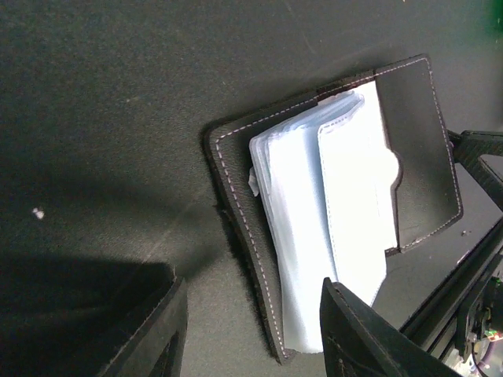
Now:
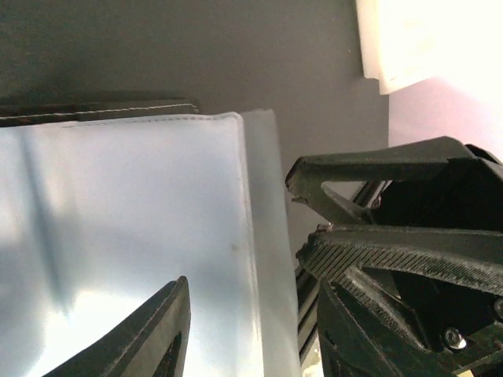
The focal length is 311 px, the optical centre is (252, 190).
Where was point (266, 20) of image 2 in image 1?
[451, 71]
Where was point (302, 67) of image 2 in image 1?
[465, 108]
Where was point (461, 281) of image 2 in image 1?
out of view
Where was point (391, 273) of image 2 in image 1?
out of view
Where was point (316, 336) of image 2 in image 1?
[447, 358]
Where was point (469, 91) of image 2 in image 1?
out of view
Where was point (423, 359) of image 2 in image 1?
on the gripper
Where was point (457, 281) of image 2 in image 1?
out of view
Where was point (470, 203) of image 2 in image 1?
out of view
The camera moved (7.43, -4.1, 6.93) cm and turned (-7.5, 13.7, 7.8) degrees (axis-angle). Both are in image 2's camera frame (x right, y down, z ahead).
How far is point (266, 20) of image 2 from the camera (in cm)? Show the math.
Same point in image 1: (451, 71)
Lens distortion: small
With the camera's turn undone = (451, 71) rotated by (7.5, -13.7, -7.8) degrees = (348, 17)
Shift in x = 348 - 266 = 82 px
Pixels from centre = 348 - 252 = 96 px
Depth = (focal length * move right - pixels from centre * move ahead) / shift = (311 * 7.43 - 96 * 6.93) / 82 = (2310.73 - 665.28) / 82 = 1645.45 / 82 = 20.1 cm
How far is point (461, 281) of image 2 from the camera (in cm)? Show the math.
Same point in image 1: out of view, so can't triangulate
Estimated depth ≈ 9.3 cm
